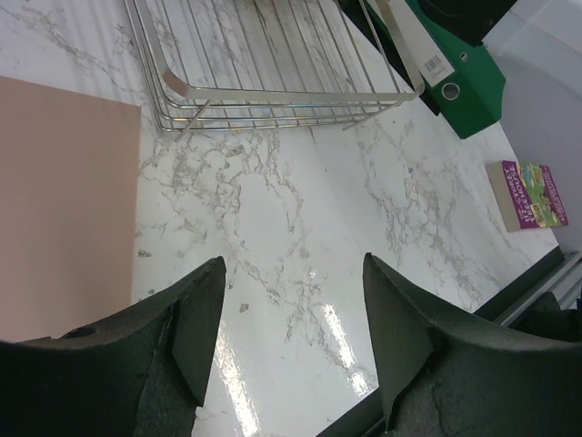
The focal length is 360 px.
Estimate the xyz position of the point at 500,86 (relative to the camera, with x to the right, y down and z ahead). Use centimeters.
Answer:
(41.3, -27.0, 71.1)

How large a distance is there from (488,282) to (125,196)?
0.529m

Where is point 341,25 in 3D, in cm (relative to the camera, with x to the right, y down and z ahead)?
(7.3, -31.0, 56.6)

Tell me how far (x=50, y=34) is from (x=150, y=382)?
0.383 metres

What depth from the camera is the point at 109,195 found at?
296 millimetres

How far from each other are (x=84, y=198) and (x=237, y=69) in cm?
24.2

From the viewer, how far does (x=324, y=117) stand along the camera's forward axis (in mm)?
450

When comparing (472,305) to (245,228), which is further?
(472,305)

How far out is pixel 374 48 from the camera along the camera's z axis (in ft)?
1.947

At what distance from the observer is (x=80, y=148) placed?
0.292m

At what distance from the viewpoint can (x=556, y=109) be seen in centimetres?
73.0

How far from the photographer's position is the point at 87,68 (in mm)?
337

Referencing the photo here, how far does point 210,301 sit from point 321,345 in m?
0.274

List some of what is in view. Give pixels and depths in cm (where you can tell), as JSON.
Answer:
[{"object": "pink mat", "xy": [64, 201], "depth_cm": 27.8}, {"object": "green ring binder", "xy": [464, 74]}, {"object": "purple book", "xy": [532, 193], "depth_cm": 67.0}]

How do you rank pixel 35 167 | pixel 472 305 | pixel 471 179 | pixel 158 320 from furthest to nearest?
1. pixel 471 179
2. pixel 472 305
3. pixel 35 167
4. pixel 158 320

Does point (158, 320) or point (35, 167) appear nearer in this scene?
point (158, 320)

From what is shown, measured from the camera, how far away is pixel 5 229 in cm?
25.5

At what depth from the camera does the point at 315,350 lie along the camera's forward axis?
1.206ft
